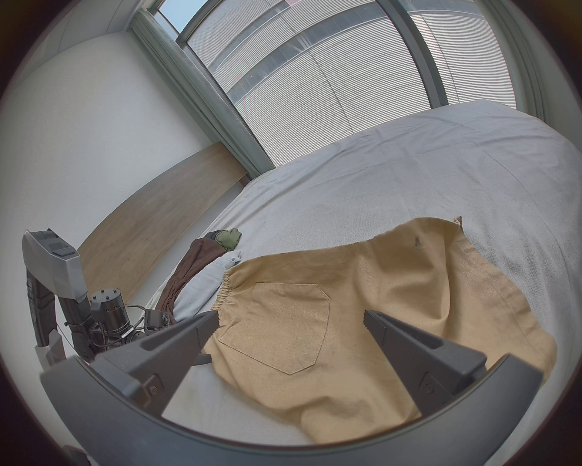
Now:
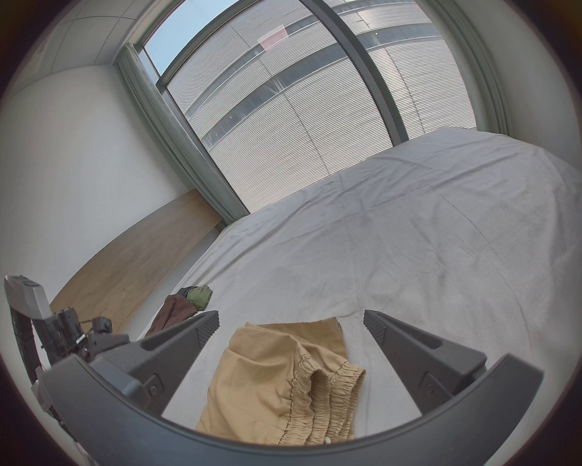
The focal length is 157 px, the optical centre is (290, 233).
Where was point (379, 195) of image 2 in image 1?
[422, 145]
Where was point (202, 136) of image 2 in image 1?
[226, 91]
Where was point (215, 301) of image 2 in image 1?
[246, 242]
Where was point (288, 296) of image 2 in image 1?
[332, 228]
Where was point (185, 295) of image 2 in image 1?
[213, 237]
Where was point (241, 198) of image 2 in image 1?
[267, 152]
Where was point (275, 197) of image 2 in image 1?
[304, 151]
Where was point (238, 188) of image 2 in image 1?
[264, 141]
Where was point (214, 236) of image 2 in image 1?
[239, 189]
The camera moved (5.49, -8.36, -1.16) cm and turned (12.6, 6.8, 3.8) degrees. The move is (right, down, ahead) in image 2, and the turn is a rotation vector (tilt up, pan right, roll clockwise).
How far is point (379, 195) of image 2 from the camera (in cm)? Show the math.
Same point in image 1: (422, 145)
Lens distortion: too large to triangulate
Depth by eye ≈ 46.0 cm
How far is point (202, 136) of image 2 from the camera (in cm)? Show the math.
Same point in image 1: (226, 91)
Lens distortion: too large to triangulate
Depth by eye ≈ 116.3 cm
